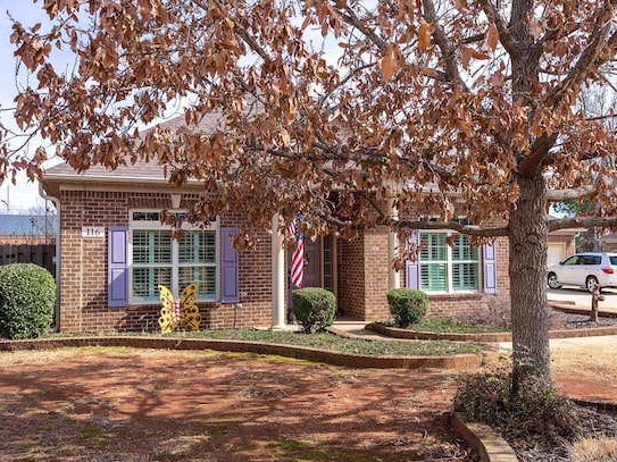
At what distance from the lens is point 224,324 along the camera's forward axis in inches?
479

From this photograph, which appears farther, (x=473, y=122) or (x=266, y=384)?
(x=266, y=384)

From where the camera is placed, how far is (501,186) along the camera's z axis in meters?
5.10

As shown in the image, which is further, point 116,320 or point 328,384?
point 116,320

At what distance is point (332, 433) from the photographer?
17.8ft

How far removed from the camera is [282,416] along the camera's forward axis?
19.7 feet

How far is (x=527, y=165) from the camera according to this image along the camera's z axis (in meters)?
5.26

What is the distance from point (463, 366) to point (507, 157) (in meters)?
4.92

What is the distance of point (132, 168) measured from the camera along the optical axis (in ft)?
38.8

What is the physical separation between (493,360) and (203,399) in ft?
14.6

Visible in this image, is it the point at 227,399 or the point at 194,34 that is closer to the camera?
the point at 194,34

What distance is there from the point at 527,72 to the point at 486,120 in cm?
134

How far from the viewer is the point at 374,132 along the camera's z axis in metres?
5.86

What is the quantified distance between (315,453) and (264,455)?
0.42m

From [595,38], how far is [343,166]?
2824 millimetres

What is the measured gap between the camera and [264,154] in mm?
6354

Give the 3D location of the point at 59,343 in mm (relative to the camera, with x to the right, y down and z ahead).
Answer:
(-4247, 1922, 10190)

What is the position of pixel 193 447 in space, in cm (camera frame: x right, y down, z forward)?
(-97, 183, 502)

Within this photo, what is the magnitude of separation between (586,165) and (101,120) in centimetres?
499

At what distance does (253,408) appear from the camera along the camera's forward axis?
250 inches

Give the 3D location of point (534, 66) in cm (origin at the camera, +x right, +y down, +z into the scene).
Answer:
(209, -152, 544)

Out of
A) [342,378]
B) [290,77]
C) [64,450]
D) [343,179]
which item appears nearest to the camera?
[290,77]

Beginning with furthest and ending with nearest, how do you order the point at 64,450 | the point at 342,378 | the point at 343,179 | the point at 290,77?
the point at 342,378
the point at 343,179
the point at 64,450
the point at 290,77
